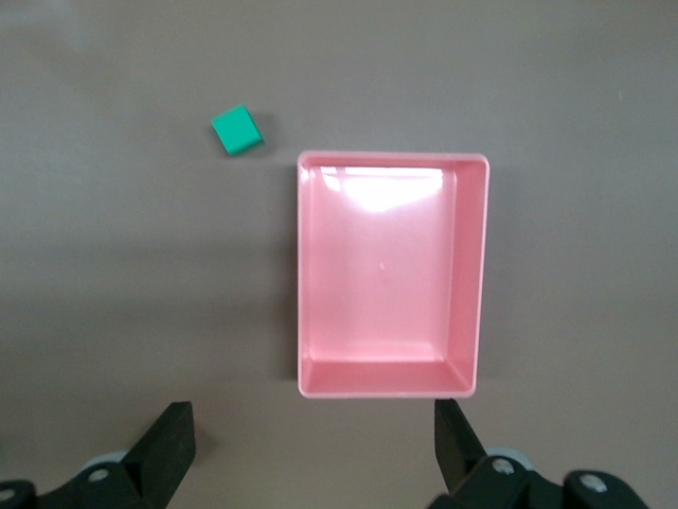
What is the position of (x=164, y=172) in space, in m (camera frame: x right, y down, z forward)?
(-0.259, -0.123, 0.599)

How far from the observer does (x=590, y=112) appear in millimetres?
607

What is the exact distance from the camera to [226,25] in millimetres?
574

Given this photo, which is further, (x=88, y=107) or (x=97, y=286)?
(x=97, y=286)

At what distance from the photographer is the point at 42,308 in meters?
0.621

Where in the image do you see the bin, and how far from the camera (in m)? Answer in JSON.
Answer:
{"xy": [471, 276], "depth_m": 0.562}

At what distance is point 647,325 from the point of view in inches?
25.90

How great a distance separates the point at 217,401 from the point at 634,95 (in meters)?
0.791

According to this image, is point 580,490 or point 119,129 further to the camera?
point 119,129

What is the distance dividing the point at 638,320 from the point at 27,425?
0.994 m

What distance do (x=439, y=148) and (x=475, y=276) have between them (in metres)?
0.197

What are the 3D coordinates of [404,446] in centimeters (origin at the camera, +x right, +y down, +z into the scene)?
(10.4, 31.5, 67.4)

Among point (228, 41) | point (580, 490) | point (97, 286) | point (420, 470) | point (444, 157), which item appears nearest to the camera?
point (580, 490)

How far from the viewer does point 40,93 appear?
57.8 cm

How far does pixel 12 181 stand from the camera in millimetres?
593

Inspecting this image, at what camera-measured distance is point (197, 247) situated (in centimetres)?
61.6

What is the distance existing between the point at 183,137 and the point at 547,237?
0.568 meters

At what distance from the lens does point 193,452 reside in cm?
15.8
